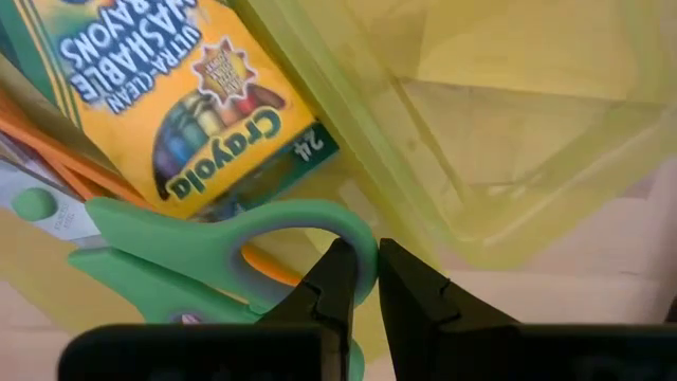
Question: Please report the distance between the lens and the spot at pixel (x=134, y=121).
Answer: Approx. 121 millimetres

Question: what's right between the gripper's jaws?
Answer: The rim of a green scissor handle loop is between the jaws.

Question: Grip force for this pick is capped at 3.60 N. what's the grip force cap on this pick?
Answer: 3.60 N

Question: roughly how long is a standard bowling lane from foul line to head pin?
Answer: It's about 18.3 metres, or 60 feet.

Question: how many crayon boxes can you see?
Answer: There is one crayon box.

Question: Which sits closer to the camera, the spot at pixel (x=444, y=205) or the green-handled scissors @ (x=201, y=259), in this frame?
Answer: The green-handled scissors @ (x=201, y=259)

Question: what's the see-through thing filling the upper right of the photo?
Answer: It looks like a translucent yellow plastic tray or bin.

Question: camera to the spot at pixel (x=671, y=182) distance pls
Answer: Approx. 164 millimetres

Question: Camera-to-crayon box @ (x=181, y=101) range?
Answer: Approx. 119 millimetres

